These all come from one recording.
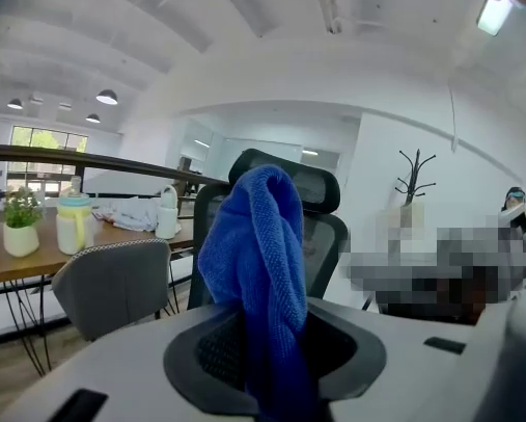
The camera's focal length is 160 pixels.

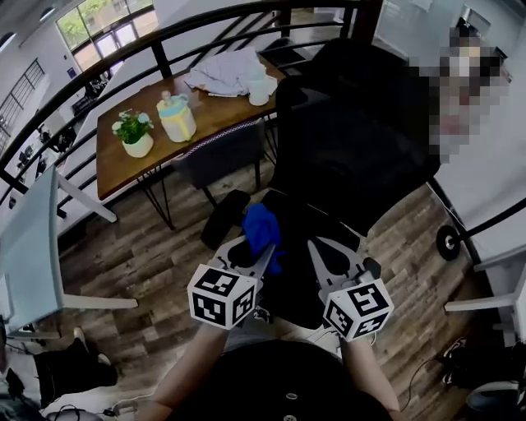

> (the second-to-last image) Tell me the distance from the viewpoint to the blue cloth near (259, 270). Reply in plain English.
From the lens, the blue cloth near (259, 270) is about 3.0 inches away.
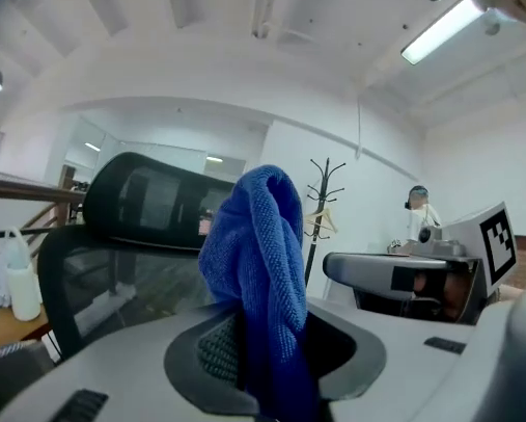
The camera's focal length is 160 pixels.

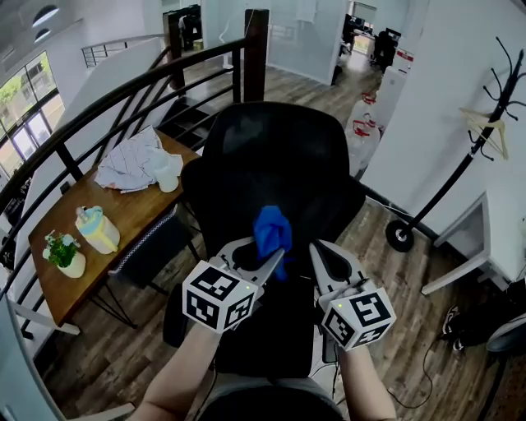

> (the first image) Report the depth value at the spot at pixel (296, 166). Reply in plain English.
From the lens, the spot at pixel (296, 166) is about 21.5 inches away.
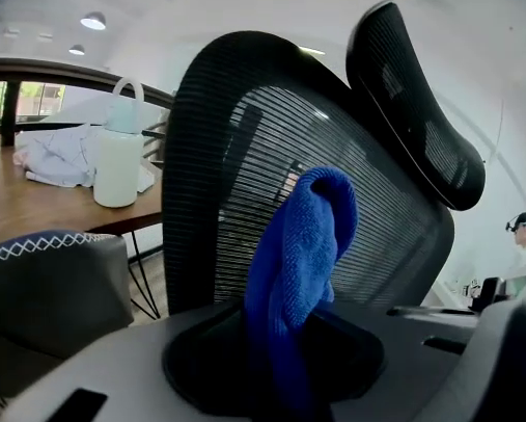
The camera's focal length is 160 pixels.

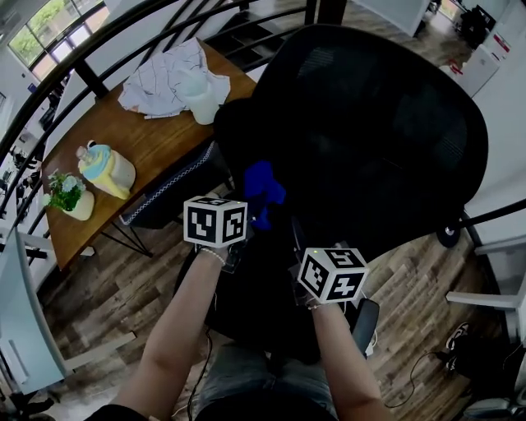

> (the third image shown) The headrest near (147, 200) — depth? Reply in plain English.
In camera coordinates, the headrest near (147, 200) has a depth of 9.7 inches.
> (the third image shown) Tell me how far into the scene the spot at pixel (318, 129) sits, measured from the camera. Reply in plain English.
The spot at pixel (318, 129) appears at a camera distance of 61.1 inches.
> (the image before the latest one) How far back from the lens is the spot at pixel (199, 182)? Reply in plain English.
The spot at pixel (199, 182) has a depth from the camera of 3.8 inches.
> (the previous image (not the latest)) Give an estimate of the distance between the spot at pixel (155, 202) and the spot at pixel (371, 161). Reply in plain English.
The straight-line distance between the spot at pixel (155, 202) and the spot at pixel (371, 161) is 14.8 inches.
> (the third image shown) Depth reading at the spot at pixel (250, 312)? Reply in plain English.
Seen from the camera, the spot at pixel (250, 312) lies at a depth of 3.1 inches.
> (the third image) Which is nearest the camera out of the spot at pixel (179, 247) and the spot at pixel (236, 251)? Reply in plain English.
Looking at the spot at pixel (179, 247) and the spot at pixel (236, 251), what sits nearer the lens is the spot at pixel (236, 251).
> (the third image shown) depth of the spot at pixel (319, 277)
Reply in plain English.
Along the camera's viewing axis, the spot at pixel (319, 277) is 59.7 inches out.
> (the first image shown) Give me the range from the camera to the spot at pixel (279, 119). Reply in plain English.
Looking through the camera, the spot at pixel (279, 119) is about 146.4 inches away.
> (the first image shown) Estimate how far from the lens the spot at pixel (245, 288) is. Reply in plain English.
In camera coordinates, the spot at pixel (245, 288) has a depth of 3.0 inches.
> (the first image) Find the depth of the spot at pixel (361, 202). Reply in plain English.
The estimated depth of the spot at pixel (361, 202) from the camera is 53.7 inches.
